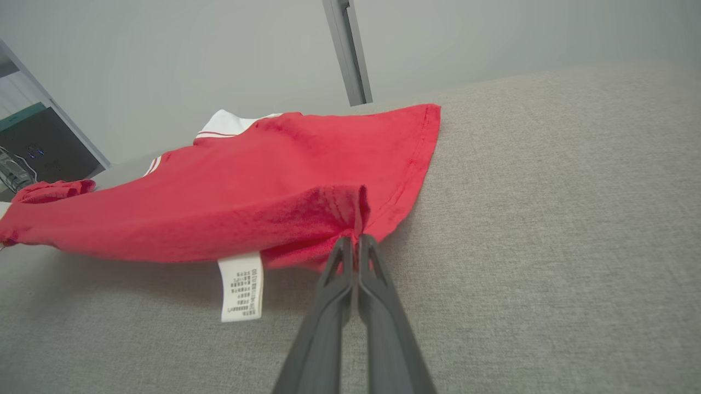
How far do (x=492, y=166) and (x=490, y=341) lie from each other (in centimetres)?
14.2

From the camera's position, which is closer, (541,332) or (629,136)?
(541,332)

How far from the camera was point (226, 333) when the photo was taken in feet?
0.581

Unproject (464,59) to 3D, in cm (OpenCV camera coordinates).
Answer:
(27.2, -37.7, 63.1)

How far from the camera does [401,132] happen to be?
0.274 m

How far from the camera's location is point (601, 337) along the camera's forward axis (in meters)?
0.124

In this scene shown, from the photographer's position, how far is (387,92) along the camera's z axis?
710 mm

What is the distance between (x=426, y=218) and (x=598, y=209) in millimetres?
108

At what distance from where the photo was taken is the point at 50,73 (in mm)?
794

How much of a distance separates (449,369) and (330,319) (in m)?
0.097

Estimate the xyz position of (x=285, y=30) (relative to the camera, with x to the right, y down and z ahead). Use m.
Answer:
(-0.156, -0.460, 0.649)

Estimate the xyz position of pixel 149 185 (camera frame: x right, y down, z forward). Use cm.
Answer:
(-24.6, -4.1, 32.8)

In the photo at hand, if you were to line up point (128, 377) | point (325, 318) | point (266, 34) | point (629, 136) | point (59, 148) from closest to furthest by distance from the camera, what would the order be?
point (325, 318) < point (128, 377) < point (629, 136) < point (266, 34) < point (59, 148)

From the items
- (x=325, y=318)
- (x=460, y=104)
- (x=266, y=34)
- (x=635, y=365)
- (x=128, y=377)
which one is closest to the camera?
(x=325, y=318)

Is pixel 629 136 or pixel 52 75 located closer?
pixel 629 136

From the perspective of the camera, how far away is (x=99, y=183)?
46.4 cm

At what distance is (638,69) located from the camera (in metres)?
0.300

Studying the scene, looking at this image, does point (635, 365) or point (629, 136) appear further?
point (629, 136)

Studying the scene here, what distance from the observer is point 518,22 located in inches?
22.14

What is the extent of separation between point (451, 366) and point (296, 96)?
0.781 m

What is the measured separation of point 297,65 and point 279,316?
0.708 meters

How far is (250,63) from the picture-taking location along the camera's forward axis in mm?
712

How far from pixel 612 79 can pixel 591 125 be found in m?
0.131
